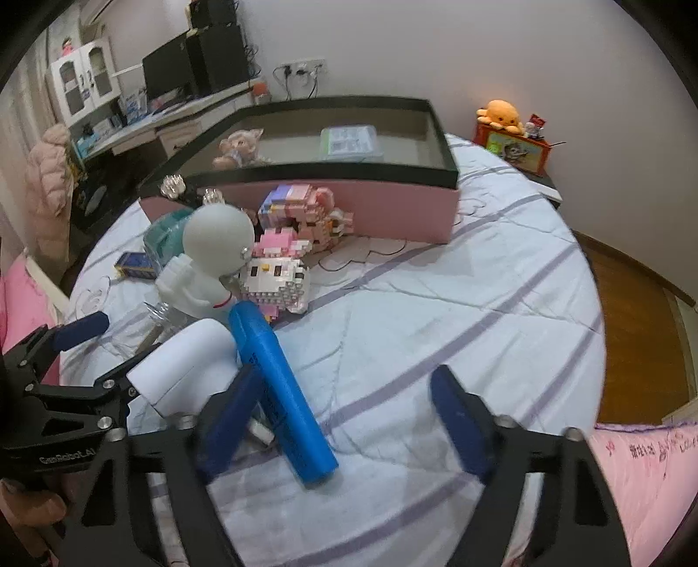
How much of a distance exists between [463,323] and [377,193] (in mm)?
97

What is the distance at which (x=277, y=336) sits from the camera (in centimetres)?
15.0

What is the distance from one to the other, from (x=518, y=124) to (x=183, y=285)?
1221 millimetres

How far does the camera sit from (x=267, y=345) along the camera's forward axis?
0.414 feet

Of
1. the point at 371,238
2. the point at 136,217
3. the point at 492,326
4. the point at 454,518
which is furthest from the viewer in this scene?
the point at 136,217

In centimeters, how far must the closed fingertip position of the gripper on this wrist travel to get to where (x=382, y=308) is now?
4.6

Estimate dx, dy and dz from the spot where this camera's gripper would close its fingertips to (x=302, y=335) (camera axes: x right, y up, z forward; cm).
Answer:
(-2.4, 1.6, 2.0)

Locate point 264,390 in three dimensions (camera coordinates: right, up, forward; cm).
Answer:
(-3.6, -4.1, 11.5)

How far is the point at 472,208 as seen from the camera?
20.9 centimetres

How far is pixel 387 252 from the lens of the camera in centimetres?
18.2

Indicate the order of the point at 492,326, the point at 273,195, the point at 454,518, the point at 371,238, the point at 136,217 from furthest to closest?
the point at 136,217 > the point at 371,238 > the point at 273,195 > the point at 492,326 > the point at 454,518

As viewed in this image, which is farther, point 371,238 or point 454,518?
point 371,238

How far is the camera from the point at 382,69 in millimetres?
883

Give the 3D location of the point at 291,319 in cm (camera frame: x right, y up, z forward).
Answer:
(-3.1, -1.2, 15.6)

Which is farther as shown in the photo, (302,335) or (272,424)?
(302,335)

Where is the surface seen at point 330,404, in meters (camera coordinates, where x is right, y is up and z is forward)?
(-0.006, -0.051, 0.124)

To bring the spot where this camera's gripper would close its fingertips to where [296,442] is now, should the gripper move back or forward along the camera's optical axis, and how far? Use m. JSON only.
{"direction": "back", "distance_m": 0.027}

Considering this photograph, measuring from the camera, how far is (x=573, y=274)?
0.16 meters

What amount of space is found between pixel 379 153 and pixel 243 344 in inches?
7.47

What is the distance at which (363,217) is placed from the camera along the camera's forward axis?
18.1 cm

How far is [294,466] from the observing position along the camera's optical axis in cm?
10.3

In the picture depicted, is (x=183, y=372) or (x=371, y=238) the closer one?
(x=183, y=372)

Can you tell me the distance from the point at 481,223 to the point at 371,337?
139 mm

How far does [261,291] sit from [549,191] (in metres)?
1.16

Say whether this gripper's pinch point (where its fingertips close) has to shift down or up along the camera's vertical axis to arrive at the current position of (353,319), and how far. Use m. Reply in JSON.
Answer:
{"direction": "up", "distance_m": 0.025}

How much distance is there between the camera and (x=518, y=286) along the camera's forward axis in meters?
0.16
